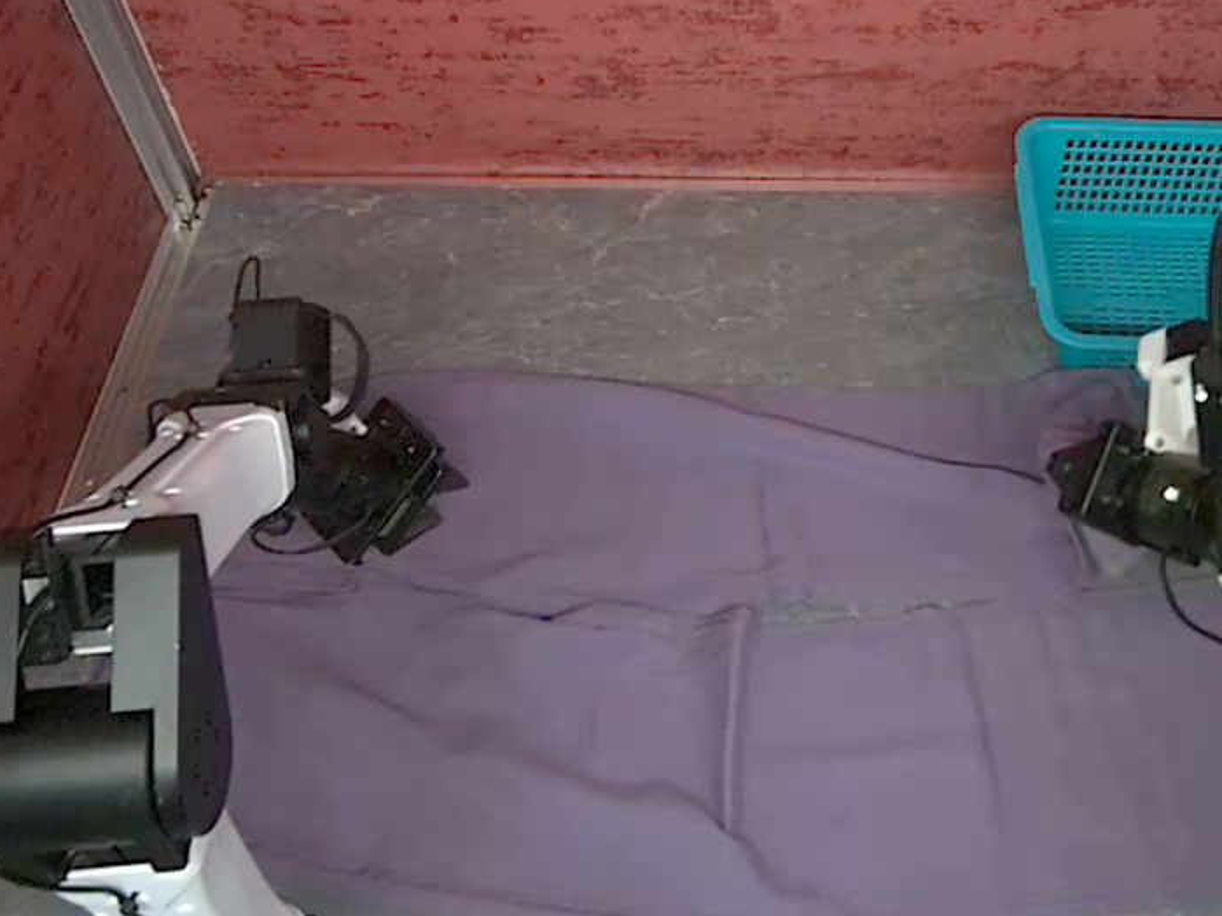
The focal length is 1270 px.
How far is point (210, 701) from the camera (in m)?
0.52
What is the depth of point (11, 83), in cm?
99.1
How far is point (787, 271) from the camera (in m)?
1.18
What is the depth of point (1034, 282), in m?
1.03
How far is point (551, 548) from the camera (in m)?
0.98
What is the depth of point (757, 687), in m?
0.91
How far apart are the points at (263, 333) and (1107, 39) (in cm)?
76.0
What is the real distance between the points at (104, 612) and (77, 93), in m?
0.72
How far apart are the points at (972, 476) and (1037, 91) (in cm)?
38.0
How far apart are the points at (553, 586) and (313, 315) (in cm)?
28.4
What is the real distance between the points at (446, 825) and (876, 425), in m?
0.45
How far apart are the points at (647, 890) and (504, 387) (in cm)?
43.1
